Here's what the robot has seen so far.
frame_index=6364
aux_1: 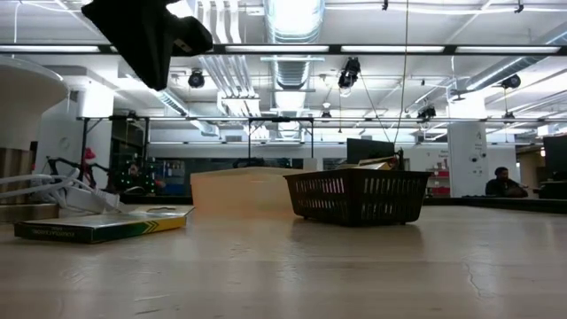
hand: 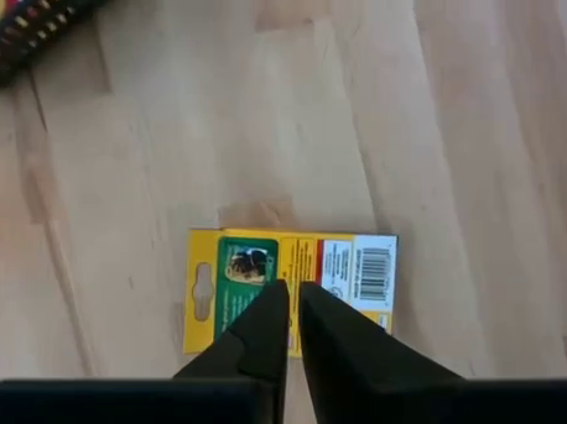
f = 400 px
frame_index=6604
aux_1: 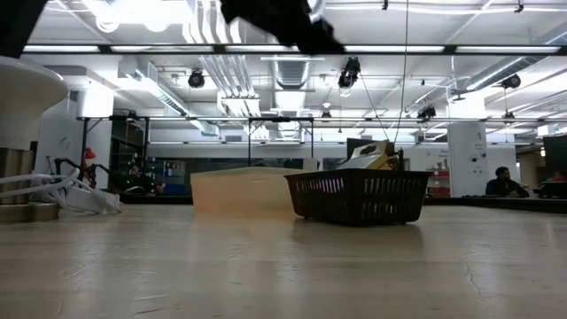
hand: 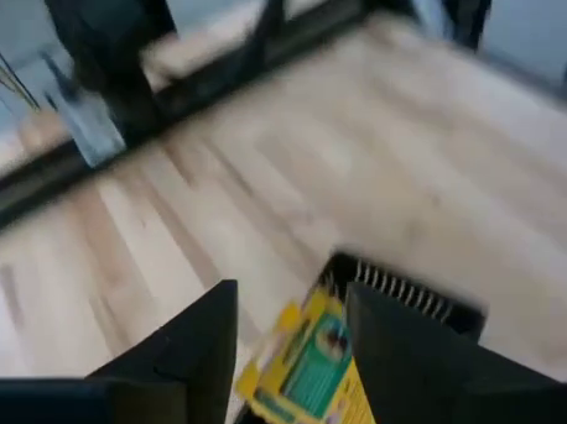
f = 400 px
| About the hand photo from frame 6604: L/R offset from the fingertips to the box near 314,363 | 2.8 cm right |
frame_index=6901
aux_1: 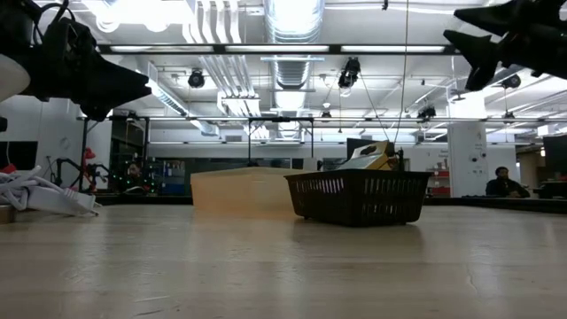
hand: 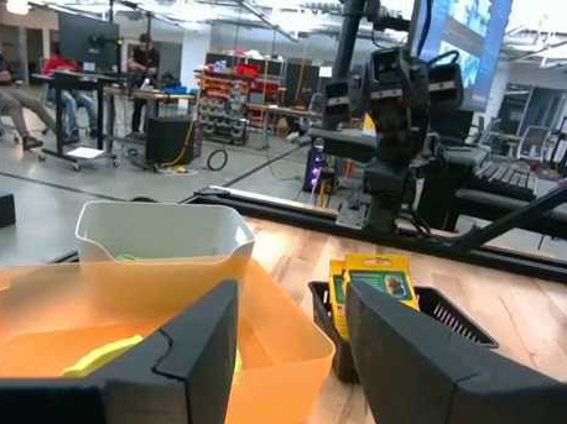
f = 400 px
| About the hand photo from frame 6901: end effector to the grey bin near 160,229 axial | 37.2 cm |
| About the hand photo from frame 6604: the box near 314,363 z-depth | 26.3 cm |
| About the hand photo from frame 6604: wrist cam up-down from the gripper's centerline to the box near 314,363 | 12.0 cm down |
